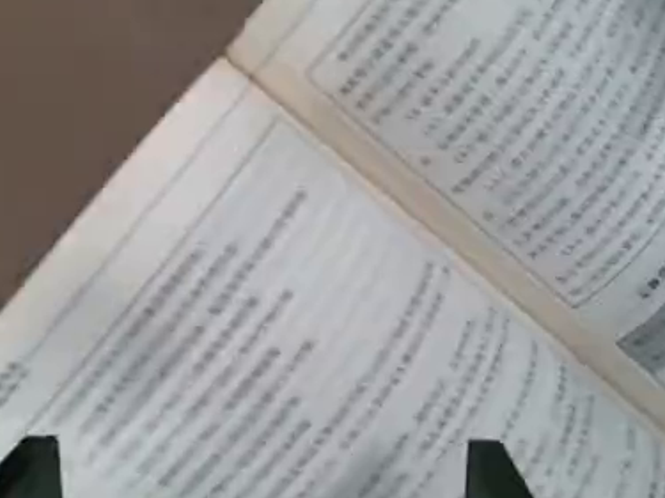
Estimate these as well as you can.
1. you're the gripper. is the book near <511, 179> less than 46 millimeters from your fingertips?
No.
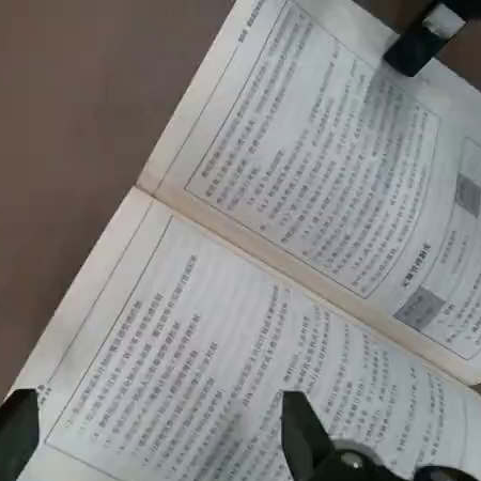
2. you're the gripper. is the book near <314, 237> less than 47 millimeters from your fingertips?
No.
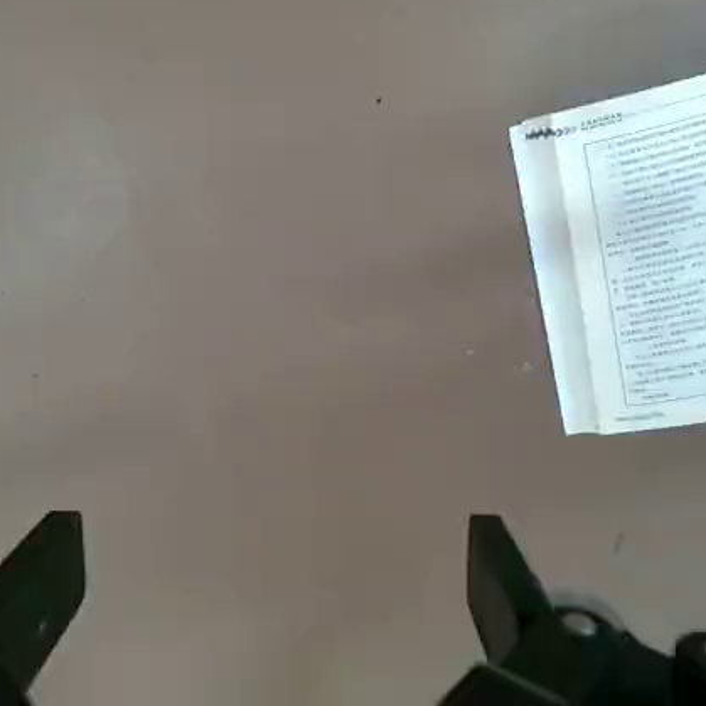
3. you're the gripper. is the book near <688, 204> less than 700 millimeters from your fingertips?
Yes.
